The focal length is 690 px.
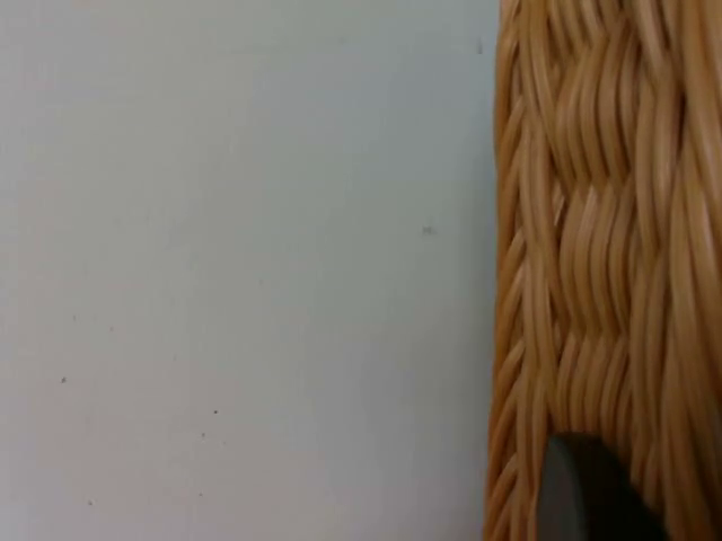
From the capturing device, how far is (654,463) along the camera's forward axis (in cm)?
10.8

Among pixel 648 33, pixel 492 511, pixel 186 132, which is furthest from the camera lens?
pixel 186 132

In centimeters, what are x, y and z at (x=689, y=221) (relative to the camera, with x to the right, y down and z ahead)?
(4.7, -0.9, 10.2)

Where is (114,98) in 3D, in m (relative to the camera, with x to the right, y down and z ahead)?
(-0.068, -0.050, 0.189)

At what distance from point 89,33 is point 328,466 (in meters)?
0.140

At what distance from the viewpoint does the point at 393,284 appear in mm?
231

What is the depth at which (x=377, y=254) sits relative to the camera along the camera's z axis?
0.751 ft

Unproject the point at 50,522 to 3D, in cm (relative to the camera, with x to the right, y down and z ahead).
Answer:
(-7.5, 5.7, 16.7)

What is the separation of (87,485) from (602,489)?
0.430 feet

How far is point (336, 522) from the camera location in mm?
212

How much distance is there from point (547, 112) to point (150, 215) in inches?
4.31

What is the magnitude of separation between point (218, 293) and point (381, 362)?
0.059m

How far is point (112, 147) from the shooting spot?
7.35 inches

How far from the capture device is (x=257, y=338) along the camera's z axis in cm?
20.3

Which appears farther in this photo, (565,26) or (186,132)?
(186,132)

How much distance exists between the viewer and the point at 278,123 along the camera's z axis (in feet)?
0.702

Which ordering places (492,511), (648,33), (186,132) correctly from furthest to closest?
(186,132) → (492,511) → (648,33)

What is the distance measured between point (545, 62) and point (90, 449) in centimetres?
14.0

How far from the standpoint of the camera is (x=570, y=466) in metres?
0.102

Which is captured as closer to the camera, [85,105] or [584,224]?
[584,224]

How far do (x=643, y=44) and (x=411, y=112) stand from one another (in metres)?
0.133

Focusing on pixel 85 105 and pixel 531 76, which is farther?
pixel 85 105

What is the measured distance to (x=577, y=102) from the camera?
0.131 m
